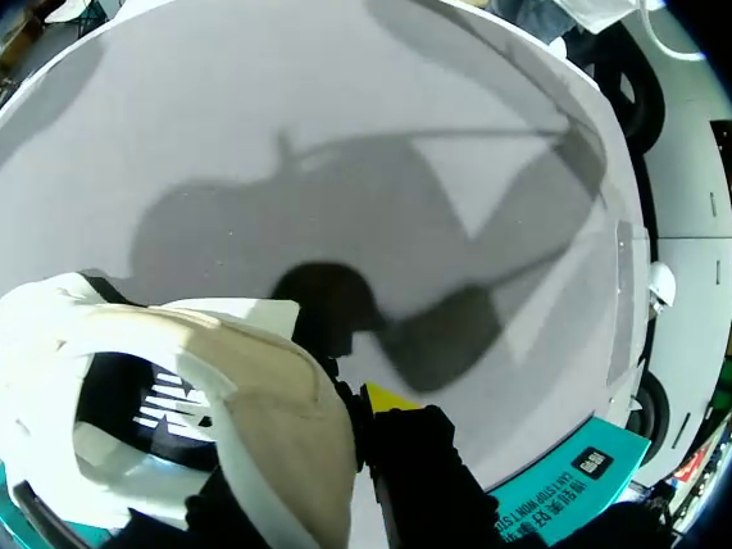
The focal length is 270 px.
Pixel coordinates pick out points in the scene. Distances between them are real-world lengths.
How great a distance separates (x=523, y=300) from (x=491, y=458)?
173 millimetres

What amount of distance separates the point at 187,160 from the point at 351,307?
15.2 cm

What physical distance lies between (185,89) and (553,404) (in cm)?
49.0

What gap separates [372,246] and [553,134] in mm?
282

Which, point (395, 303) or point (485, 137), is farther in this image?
point (485, 137)

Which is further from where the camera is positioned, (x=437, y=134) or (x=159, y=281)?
(x=437, y=134)

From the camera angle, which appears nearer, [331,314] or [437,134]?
[331,314]

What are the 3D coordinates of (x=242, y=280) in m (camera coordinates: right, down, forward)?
(-0.076, 0.003, 0.157)

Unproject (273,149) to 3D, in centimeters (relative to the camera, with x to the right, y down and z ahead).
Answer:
(-6.0, -8.4, 16.0)

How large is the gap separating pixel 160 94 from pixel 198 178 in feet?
0.320

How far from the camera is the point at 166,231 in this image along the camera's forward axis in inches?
5.56

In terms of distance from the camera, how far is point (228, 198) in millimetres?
153

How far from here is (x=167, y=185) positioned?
5.51 inches

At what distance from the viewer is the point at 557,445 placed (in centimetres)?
26.1

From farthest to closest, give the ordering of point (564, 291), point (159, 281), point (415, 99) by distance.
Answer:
point (564, 291)
point (415, 99)
point (159, 281)

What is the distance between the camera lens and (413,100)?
187mm

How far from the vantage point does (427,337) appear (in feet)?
0.628

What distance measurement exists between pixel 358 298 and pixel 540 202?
209 millimetres

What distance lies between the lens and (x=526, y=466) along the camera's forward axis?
242 mm

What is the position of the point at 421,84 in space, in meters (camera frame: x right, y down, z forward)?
(0.050, -0.165, 0.190)

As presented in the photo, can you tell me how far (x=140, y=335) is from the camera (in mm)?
66

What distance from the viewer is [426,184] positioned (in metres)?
0.190

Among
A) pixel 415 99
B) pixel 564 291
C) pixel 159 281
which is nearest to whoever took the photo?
pixel 159 281
